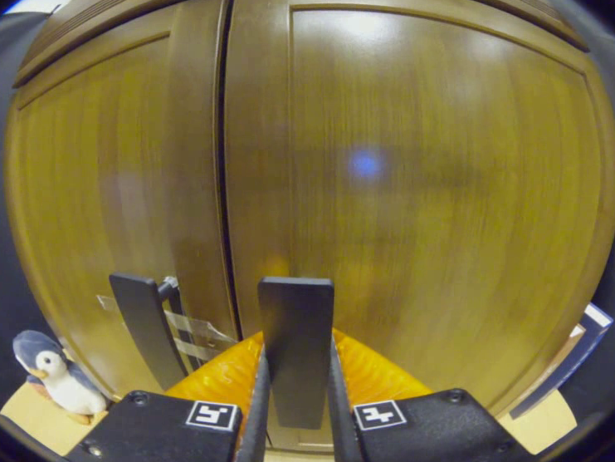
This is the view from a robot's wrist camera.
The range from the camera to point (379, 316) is 14.9 cm.
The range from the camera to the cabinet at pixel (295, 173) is 12.6 cm.
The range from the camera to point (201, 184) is 13.0 cm.
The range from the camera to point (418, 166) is 12.0 cm.
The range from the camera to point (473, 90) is 10.2 cm.
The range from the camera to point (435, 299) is 14.3 cm.
